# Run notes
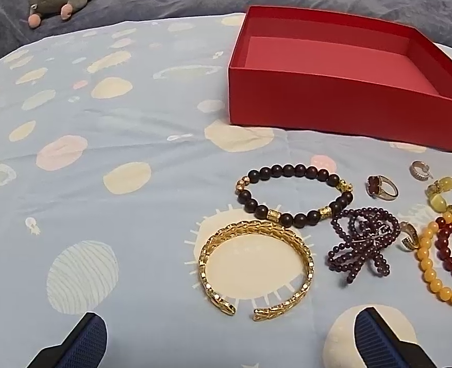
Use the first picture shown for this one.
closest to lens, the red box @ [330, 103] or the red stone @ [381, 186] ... the red stone
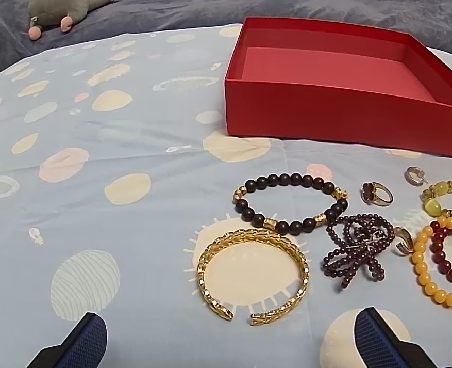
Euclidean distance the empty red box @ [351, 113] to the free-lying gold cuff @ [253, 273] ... 15 centimeters
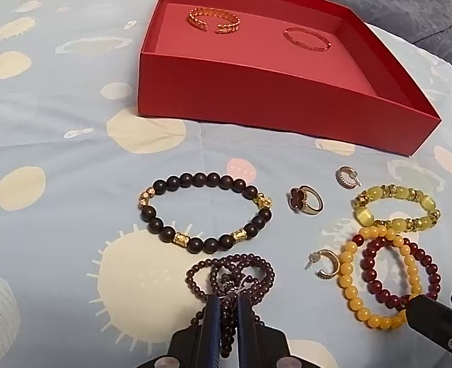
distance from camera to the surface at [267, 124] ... 23 centimeters
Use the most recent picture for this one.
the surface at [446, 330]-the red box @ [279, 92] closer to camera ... the surface at [446, 330]
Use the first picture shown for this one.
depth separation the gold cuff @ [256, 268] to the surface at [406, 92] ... 5 centimeters
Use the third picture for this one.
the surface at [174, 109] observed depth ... 21 centimeters
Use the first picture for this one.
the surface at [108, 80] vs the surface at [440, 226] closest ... the surface at [440, 226]
